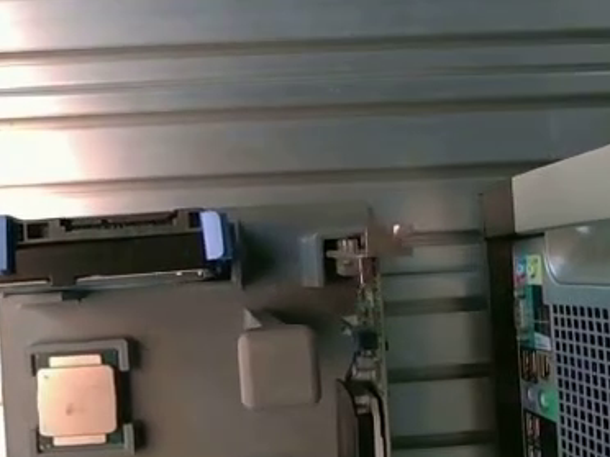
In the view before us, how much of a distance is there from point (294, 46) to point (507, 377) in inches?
9.10

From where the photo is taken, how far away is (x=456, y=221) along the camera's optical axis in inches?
15.64

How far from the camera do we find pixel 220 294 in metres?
0.368

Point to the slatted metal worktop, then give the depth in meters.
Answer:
[299,33], 0.395 meters

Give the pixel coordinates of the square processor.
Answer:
(77, 398)

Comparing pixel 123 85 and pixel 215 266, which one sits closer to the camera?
pixel 215 266

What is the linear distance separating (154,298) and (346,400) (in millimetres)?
125

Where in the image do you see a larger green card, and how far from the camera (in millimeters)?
[368, 326], 312 millimeters

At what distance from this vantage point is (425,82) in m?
0.402

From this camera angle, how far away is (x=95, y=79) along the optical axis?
0.378m

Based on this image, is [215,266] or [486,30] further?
[486,30]

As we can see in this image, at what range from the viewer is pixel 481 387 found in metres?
0.391

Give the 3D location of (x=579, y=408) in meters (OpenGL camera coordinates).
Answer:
(0.130, -0.086, -0.314)

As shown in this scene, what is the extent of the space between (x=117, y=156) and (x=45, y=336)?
11.3 centimetres

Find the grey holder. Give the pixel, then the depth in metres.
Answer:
(199, 344), 0.364 metres

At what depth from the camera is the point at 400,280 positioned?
39.1cm

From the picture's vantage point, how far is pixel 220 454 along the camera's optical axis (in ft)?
1.182

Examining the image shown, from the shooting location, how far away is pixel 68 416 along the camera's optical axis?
0.339 meters

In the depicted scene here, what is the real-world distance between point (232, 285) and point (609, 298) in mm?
174

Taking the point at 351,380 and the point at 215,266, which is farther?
the point at 351,380

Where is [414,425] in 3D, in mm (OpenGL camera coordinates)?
(64, -117, -385)

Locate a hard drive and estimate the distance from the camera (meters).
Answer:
(77, 251), 0.217 meters
